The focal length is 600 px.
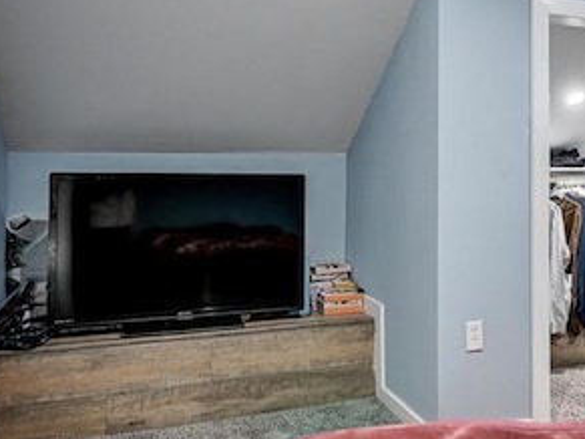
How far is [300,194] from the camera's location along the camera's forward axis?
131 inches

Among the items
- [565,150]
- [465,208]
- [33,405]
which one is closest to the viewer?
[465,208]

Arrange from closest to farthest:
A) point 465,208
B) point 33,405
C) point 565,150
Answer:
point 465,208
point 33,405
point 565,150

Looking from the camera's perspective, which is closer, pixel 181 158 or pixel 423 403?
pixel 423 403

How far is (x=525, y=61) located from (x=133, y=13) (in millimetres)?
1689

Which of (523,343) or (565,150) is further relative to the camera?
(565,150)

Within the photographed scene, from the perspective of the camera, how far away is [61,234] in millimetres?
3108

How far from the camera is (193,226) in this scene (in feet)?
10.6

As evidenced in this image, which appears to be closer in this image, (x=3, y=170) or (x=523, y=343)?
(x=523, y=343)

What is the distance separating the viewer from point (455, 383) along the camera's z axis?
99.0 inches

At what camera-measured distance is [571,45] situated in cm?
349

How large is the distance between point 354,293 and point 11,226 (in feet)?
5.64

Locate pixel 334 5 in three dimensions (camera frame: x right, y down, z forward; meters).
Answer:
(0.19, -0.95, 2.57)

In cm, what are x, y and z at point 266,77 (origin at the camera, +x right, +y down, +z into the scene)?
(-12, -70, 293)

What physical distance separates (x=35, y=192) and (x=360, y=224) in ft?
5.44

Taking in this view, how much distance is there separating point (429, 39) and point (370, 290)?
1.41 m

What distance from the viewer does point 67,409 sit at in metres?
2.93

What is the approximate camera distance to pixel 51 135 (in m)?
3.17

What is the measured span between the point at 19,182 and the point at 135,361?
3.59 ft

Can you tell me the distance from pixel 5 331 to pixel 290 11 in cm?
184

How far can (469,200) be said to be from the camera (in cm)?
244

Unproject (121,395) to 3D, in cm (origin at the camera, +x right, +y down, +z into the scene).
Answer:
(-72, 76, 297)

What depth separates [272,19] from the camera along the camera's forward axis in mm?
2630
